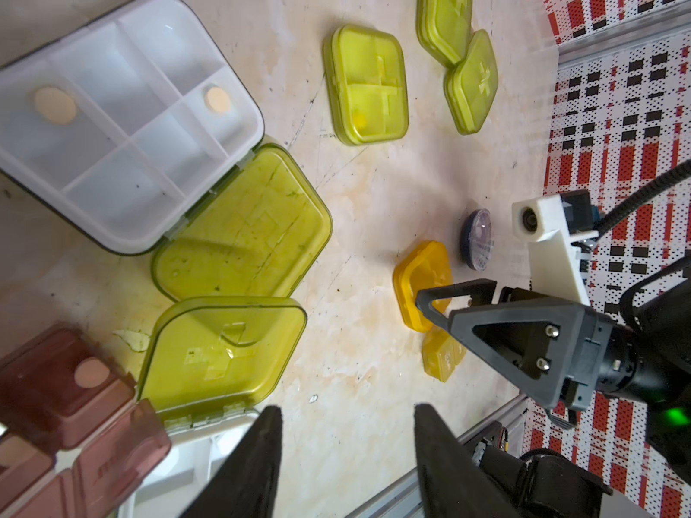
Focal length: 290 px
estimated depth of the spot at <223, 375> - 0.16 meters
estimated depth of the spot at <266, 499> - 0.08 meters
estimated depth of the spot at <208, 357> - 0.15 meters
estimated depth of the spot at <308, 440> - 0.22 meters
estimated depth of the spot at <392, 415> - 0.29 meters
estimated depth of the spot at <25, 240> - 0.11 meters
